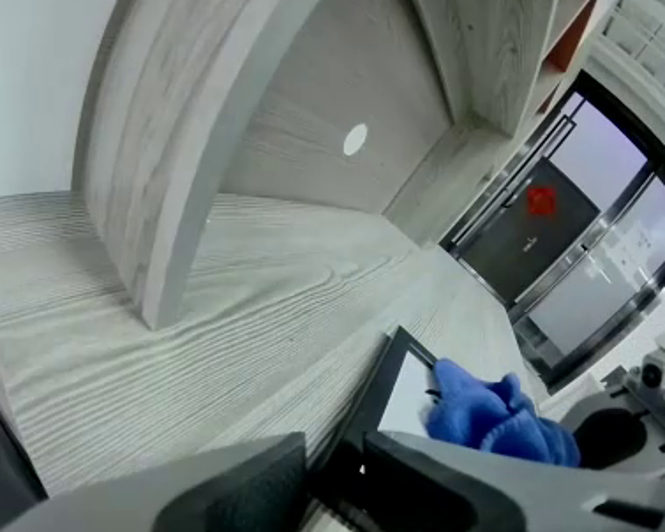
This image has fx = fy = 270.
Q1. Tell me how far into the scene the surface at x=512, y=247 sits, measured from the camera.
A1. Somewhere near 7.5 ft.

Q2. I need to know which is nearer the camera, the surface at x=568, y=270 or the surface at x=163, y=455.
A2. The surface at x=163, y=455 is in front.

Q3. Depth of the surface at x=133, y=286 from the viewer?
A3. The camera is 0.3 ft from the surface at x=133, y=286.

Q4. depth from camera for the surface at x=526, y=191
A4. It's about 7.1 ft away.

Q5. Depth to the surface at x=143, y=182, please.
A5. The surface at x=143, y=182 sits about 0.3 ft away.

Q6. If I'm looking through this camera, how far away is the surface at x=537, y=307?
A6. I'd estimate 7.1 ft.

